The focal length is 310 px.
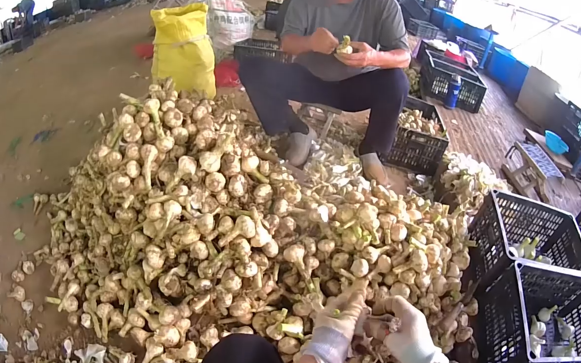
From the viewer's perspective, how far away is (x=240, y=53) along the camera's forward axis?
6.389ft

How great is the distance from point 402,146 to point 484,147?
0.565m

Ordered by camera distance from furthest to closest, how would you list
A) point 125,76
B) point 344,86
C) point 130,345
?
point 125,76 → point 344,86 → point 130,345

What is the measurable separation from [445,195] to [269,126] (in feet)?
2.721

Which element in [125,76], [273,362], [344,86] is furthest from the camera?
[125,76]

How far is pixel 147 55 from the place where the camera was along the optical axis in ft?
7.352

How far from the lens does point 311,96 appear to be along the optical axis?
1.289m

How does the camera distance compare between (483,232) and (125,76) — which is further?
(125,76)

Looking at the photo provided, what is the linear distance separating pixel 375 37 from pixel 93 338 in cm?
142.0

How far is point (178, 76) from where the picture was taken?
141.3 centimetres

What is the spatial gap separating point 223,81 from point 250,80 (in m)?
0.731

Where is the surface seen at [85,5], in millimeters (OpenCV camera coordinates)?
(-3980, -3553, 4239)

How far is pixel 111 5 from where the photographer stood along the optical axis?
4.484 m

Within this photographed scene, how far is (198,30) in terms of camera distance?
136.6cm

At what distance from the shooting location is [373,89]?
3.776 feet

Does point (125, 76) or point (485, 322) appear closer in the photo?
point (485, 322)

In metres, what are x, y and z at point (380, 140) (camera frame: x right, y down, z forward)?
(0.373, -0.175, 1.227)

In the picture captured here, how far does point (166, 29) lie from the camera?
1247 millimetres

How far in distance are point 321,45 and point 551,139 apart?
157.4 centimetres

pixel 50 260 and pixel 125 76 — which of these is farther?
pixel 125 76

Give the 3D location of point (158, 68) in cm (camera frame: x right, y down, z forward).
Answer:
(-67.9, -59.6, 139.8)

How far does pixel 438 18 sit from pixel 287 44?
4952mm

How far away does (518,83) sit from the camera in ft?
7.773
